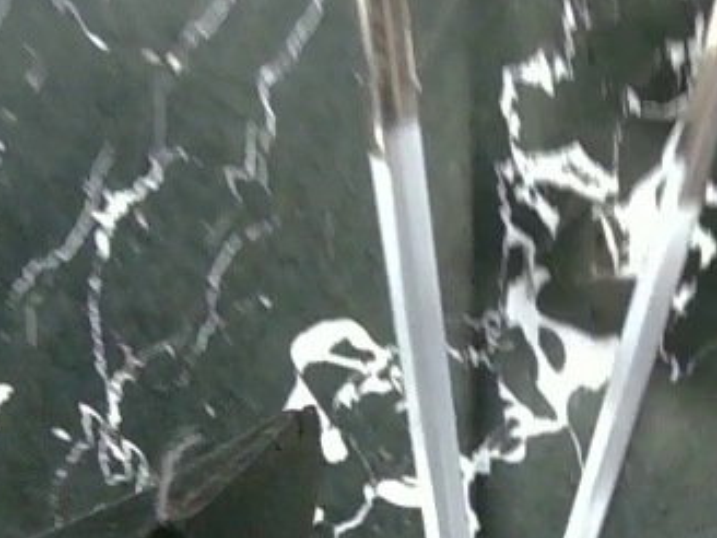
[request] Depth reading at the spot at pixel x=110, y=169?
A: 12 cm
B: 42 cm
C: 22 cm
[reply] C
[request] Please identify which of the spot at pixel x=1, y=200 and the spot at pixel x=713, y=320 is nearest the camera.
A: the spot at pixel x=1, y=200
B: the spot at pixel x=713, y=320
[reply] B
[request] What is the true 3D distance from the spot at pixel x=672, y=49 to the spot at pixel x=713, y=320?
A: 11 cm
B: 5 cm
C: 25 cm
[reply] B
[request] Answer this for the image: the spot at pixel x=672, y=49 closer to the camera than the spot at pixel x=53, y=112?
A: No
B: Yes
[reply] B
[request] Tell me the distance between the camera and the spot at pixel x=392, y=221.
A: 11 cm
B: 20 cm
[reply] B
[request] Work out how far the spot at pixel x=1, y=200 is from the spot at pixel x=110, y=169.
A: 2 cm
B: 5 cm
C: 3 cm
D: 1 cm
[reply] C
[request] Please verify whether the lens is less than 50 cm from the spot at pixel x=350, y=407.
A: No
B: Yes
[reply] B
